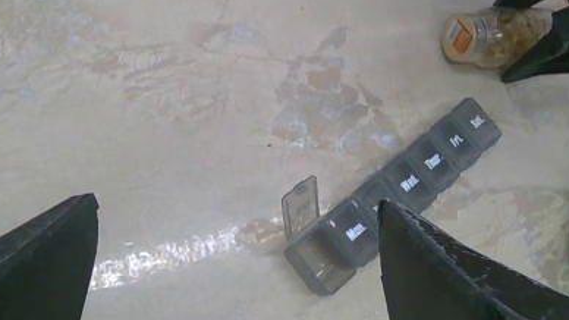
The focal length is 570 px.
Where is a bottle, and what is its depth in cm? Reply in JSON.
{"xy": [490, 38], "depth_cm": 44.7}
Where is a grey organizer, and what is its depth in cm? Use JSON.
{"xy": [332, 244], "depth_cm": 35.4}
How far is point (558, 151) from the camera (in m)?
0.481
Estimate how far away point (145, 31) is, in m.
0.399
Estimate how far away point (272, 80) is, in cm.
41.7
